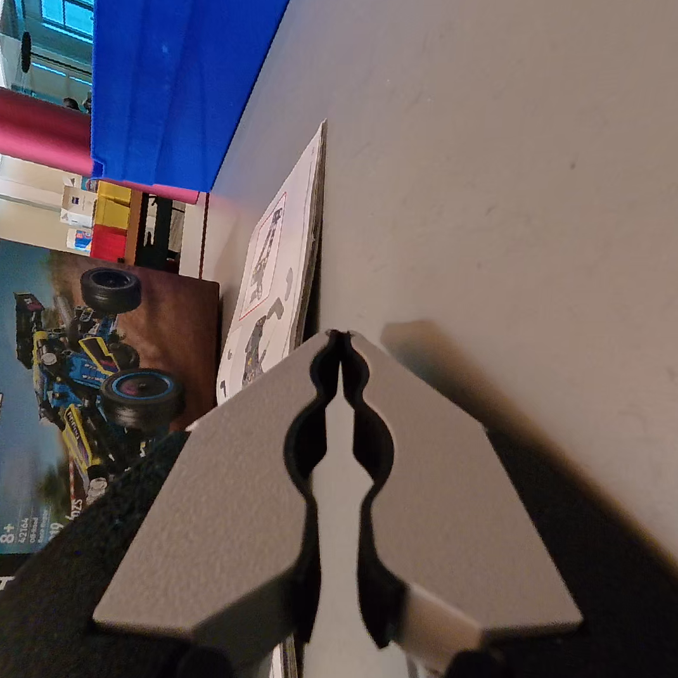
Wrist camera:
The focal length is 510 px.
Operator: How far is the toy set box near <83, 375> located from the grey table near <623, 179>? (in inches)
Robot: Roughly 12.2 inches.
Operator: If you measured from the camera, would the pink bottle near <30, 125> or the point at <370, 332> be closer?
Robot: The point at <370, 332>.
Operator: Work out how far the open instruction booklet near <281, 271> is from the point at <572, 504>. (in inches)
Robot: Roughly 7.3 inches.
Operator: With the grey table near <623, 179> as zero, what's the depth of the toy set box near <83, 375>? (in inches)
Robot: Roughly 8.9 inches.
